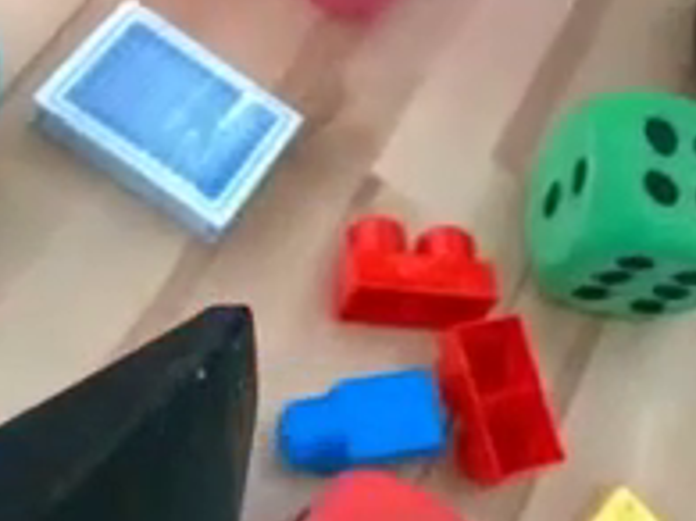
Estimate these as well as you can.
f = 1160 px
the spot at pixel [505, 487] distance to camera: 19.3 in
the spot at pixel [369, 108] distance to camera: 21.2 in
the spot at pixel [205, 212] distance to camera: 18.7 in
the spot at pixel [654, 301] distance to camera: 20.2 in
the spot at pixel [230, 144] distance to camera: 19.3 in
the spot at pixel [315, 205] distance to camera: 20.1 in
